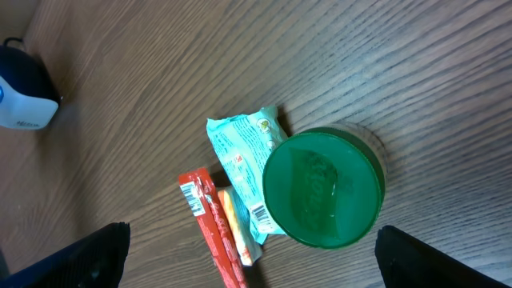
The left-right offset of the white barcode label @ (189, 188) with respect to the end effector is 6 centimeters left.
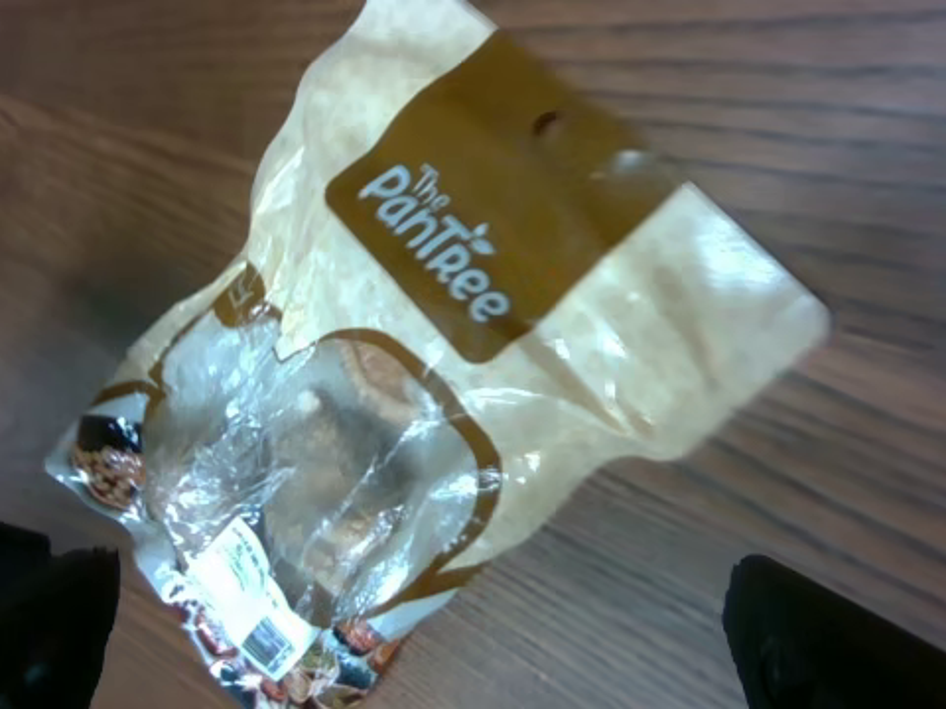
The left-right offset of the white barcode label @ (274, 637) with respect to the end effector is 5 centimeters left.
